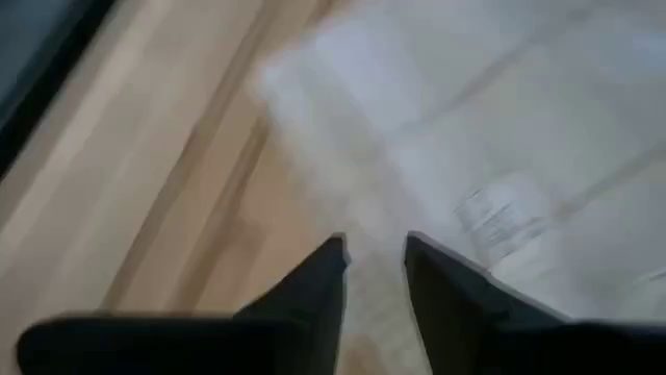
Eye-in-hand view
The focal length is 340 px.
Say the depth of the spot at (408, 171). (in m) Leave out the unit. 0.213
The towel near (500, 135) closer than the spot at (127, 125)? yes
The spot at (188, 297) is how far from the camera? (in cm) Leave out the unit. 21.8
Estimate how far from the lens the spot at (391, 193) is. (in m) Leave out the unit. 0.211
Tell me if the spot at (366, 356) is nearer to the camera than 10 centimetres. no
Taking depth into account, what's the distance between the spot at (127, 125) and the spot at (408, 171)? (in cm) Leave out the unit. 22.9
